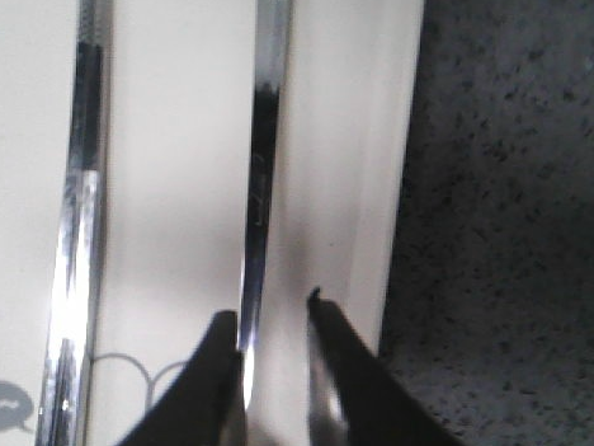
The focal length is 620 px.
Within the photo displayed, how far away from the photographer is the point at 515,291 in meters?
0.184

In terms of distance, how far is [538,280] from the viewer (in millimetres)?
183

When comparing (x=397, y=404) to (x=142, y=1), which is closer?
(x=397, y=404)

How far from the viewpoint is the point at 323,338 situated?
0.329 ft

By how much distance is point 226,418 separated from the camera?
0.272 feet

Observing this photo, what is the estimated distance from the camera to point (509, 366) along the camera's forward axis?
18.7 centimetres

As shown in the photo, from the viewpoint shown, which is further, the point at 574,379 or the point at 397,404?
the point at 574,379

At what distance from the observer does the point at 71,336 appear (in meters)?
0.184

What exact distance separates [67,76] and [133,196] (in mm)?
39

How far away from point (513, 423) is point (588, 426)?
0.021 metres

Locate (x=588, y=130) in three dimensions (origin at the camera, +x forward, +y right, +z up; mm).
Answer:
(177, 80, 26)

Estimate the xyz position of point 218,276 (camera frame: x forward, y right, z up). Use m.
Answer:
(0.182, -0.023, -0.015)

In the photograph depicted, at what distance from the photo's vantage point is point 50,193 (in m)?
0.178

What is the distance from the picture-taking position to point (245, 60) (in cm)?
17.3

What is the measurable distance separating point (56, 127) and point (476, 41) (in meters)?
0.121

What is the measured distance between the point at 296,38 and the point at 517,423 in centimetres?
12.7

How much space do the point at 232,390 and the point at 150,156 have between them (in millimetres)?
104

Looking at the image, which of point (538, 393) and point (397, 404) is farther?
point (538, 393)

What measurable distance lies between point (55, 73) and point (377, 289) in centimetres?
11.0

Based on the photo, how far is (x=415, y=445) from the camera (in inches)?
2.88

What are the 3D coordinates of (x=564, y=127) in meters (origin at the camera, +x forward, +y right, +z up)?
(0.177, 0.074, 0.027)
